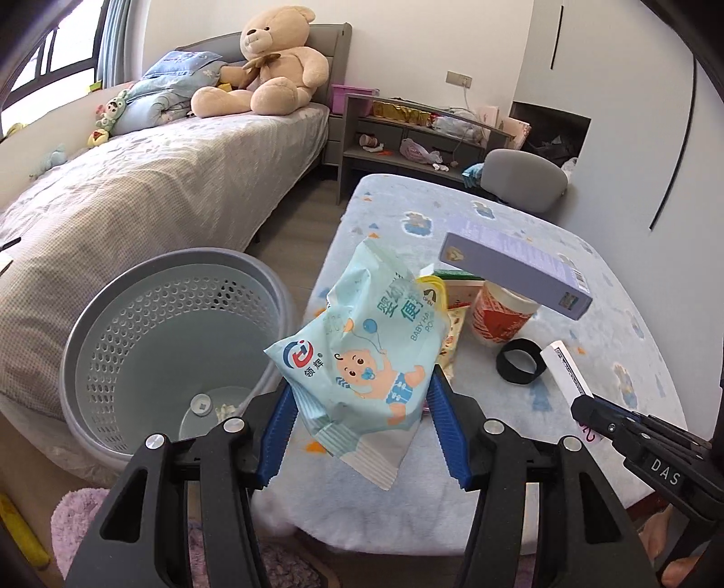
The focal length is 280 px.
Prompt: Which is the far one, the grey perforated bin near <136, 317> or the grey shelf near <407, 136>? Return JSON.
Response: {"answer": "grey shelf"}

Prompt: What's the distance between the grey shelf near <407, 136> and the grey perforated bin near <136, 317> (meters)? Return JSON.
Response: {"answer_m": 1.603}

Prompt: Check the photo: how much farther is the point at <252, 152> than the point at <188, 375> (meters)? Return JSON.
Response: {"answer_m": 0.376}

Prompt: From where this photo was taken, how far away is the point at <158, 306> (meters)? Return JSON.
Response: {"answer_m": 0.297}

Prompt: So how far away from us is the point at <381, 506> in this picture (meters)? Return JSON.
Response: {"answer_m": 0.160}

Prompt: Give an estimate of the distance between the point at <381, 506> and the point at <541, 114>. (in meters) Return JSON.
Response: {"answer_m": 1.948}

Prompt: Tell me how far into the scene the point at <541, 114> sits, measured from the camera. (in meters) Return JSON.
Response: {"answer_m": 1.112}

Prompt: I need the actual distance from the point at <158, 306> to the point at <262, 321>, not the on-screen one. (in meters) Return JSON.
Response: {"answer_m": 0.155}

